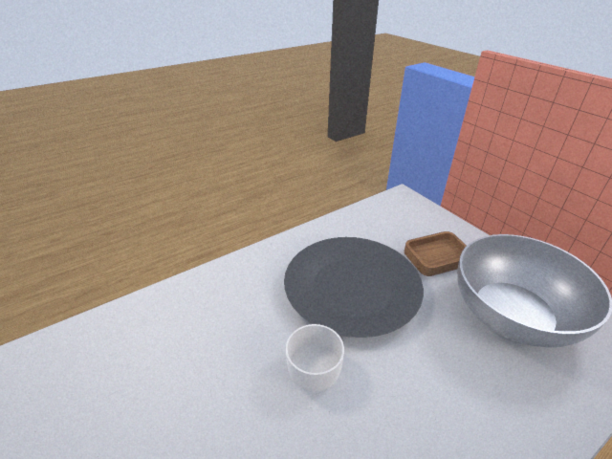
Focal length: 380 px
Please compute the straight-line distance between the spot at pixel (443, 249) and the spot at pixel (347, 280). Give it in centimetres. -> 20
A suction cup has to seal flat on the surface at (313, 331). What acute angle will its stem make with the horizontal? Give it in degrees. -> 2
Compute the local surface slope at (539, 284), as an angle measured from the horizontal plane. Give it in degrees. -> 40
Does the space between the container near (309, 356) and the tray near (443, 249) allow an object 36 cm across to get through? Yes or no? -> no
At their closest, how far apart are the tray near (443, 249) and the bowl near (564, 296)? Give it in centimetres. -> 2
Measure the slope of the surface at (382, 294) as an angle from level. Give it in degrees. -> 0
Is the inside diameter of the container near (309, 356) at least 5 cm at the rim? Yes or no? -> yes
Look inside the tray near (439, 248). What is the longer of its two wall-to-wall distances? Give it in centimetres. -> 9
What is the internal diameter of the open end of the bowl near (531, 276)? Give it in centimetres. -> 19
